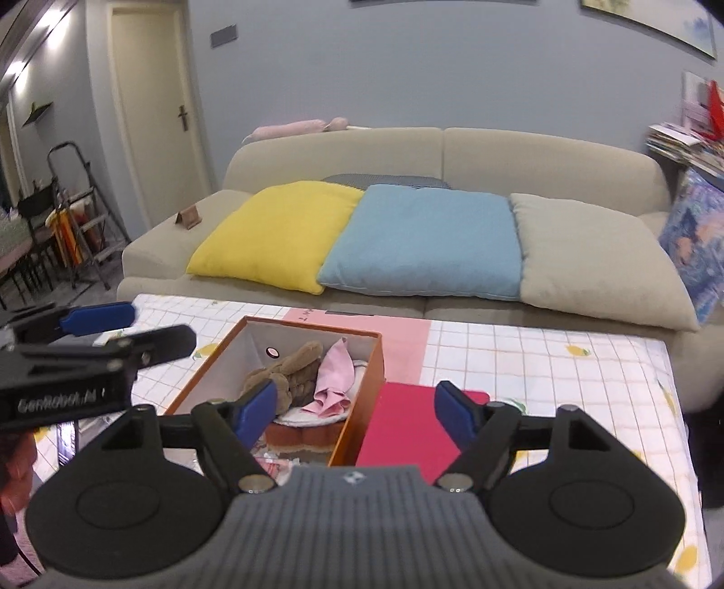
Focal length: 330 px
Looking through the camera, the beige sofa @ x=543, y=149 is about 1.07m away.
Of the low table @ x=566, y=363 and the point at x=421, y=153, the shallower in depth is the low table @ x=566, y=363.
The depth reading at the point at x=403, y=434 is 0.32m.
